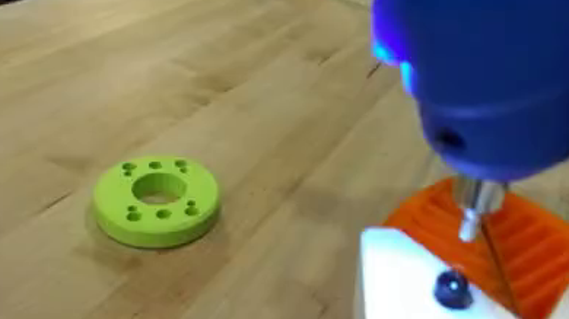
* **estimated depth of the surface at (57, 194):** 0.421 meters
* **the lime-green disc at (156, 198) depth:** 0.425 meters
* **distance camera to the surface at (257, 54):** 0.658 meters
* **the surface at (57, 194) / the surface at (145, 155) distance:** 0.077 meters
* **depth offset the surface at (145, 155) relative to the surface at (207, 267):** 0.089 meters
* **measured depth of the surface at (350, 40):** 0.736 meters
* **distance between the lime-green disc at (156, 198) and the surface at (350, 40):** 0.415 meters
